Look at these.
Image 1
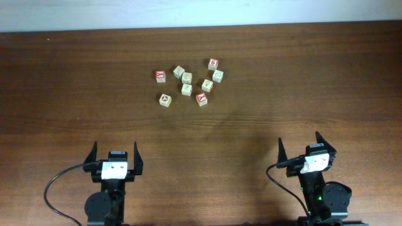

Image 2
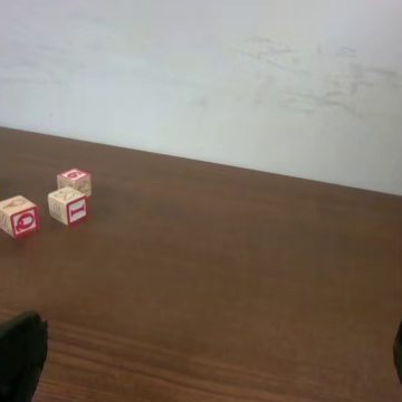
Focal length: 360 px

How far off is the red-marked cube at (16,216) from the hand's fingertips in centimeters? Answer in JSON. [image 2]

{"estimate_cm": 35.0}

